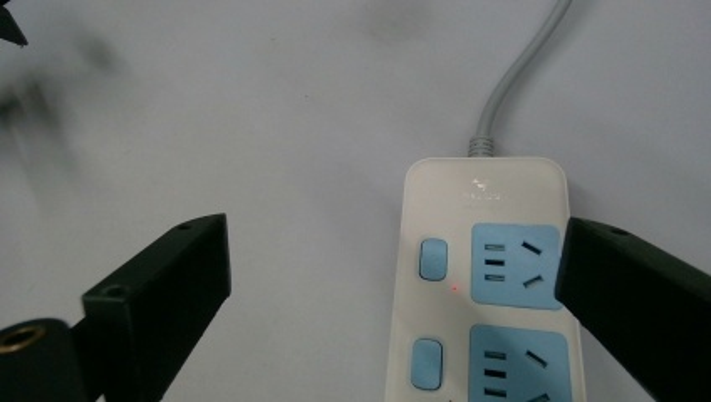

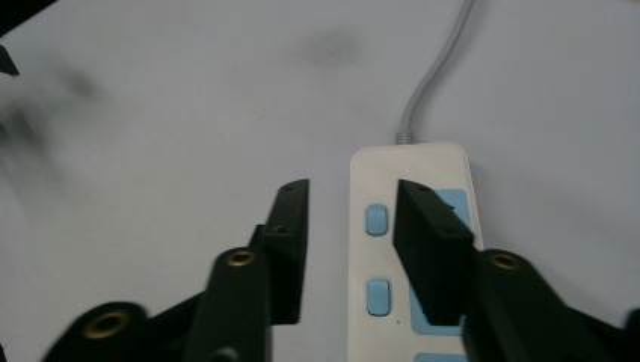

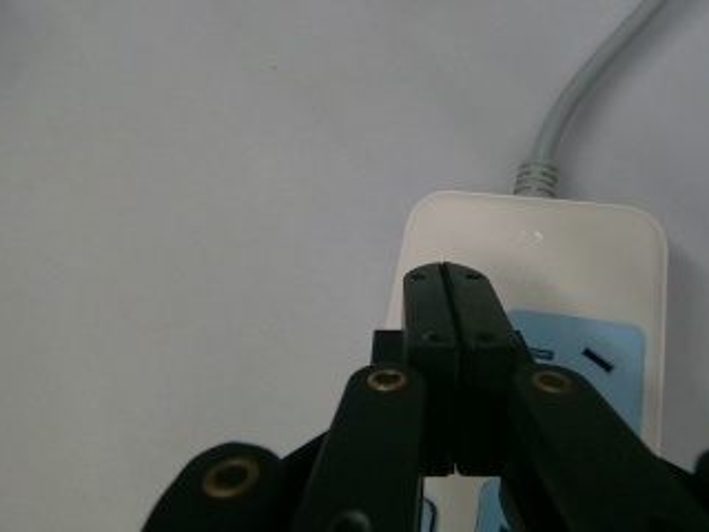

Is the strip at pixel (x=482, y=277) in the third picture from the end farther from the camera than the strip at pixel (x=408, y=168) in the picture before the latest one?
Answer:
no
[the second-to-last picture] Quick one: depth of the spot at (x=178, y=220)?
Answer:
~24.8 centimeters
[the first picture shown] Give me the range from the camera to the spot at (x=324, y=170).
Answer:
~22.1 centimeters
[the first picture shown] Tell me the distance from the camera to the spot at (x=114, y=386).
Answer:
~6.0 centimeters
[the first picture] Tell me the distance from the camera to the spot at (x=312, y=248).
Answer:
~20.3 centimeters
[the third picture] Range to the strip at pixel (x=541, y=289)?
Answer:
~12.1 centimeters
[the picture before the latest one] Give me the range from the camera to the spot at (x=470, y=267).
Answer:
~7.1 centimeters
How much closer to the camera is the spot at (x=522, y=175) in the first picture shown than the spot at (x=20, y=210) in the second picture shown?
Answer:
13.2 centimeters
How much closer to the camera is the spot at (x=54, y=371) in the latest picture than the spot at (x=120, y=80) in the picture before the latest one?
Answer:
15.5 centimeters
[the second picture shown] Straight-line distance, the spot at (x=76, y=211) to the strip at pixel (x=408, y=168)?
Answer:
~27.3 centimeters
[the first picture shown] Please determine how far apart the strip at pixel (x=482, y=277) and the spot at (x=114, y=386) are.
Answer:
~12.4 centimeters
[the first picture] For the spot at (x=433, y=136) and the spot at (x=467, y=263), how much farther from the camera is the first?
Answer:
~6.0 centimeters
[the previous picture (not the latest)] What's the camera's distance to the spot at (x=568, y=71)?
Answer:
~23.1 centimeters
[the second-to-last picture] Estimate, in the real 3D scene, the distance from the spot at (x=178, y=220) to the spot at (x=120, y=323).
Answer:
~20.4 centimeters
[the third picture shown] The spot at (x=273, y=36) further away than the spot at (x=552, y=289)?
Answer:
yes
